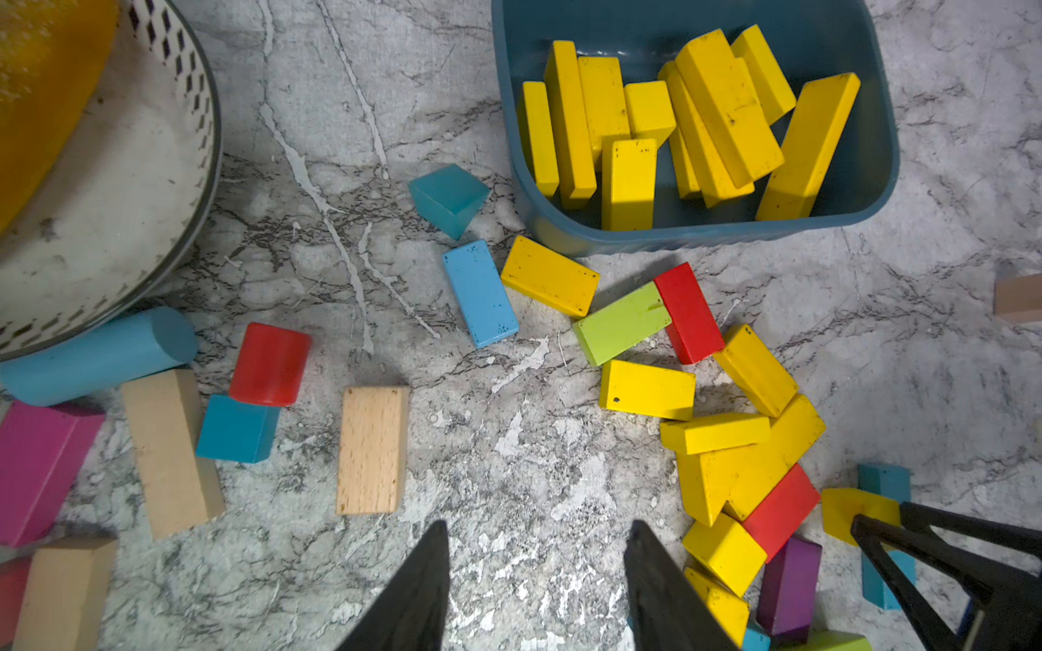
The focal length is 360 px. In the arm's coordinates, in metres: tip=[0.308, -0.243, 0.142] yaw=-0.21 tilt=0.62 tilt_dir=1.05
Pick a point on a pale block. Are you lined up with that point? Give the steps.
Pale block: at (372, 450)
Spot straight below the gripper: (486, 446)
Offset right in the image ≈ -0.060 m
Offset up in the image ≈ 0.006 m
Image right, in the arm's axes = (cos(yaw), sin(yaw)) = (cos(-0.21), sin(-0.21)) = (0.978, -0.208)
Image up, in the arm's axes = (-sin(yaw), cos(yaw)) = (0.208, 0.978)
Move = offset right × image right + offset up × image up = -0.060 × (0.978, -0.208) + 0.006 × (0.208, 0.978) = (-0.057, 0.018) m
Goal = tip + move = (0.308, -0.243) + (-0.057, 0.018) = (0.251, -0.225) m
Length of the move = √((-0.057)² + 0.018²) = 0.060 m
Lined up (within 0.02 m)? 0.060 ≥ 0.02, so no
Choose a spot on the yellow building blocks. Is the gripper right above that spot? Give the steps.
Yellow building blocks: at (648, 389)
Spot straight below the gripper: (486, 446)
Offset right in the image ≈ 0.099 m
Offset up in the image ≈ 0.032 m
Image right, in the arm's axes = (cos(yaw), sin(yaw)) = (cos(-0.21), sin(-0.21)) = (0.978, -0.208)
Image up, in the arm's axes = (-sin(yaw), cos(yaw)) = (0.208, 0.978)
Move = offset right × image right + offset up × image up = 0.099 × (0.978, -0.208) + 0.032 × (0.208, 0.978) = (0.103, 0.011) m
Goal = tip + move = (0.308, -0.243) + (0.103, 0.011) = (0.411, -0.232) m
Length of the move = √(0.103² + 0.011²) = 0.104 m
Lined up (within 0.02 m)? 0.104 ≥ 0.02, so no
